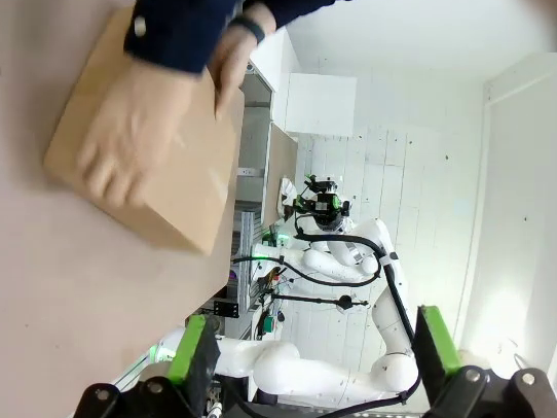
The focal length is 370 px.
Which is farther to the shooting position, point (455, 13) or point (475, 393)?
point (455, 13)

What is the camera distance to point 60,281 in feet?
1.321

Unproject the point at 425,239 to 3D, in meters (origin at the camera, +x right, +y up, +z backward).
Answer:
(1.355, -0.276, -3.223)

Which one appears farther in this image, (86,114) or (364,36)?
(364,36)

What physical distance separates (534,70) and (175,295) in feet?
9.114

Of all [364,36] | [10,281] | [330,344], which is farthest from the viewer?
[330,344]

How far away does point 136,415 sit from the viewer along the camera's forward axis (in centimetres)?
8.7

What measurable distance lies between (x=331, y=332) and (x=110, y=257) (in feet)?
10.501

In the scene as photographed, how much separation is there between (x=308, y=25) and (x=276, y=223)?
5.006 ft

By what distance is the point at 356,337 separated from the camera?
3370mm

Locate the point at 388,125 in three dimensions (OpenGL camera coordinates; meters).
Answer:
(1.012, 0.777, -3.259)

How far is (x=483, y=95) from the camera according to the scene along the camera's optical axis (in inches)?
119.39

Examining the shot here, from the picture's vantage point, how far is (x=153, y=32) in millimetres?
280

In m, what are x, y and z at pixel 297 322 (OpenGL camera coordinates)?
(0.179, -1.101, -3.481)

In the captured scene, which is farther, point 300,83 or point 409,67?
point 409,67

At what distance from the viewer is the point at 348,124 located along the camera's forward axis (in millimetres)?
2281

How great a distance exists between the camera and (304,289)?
2.958 meters

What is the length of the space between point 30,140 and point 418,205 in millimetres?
3280

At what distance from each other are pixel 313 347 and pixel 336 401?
9.071 ft

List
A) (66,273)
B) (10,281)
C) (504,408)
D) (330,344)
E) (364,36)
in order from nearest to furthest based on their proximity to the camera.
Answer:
(504,408) < (10,281) < (66,273) < (364,36) < (330,344)

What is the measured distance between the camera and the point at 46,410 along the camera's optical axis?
1.172 feet

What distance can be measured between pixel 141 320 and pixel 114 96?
1.465 ft

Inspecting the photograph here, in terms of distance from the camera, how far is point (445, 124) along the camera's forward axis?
313.4 centimetres
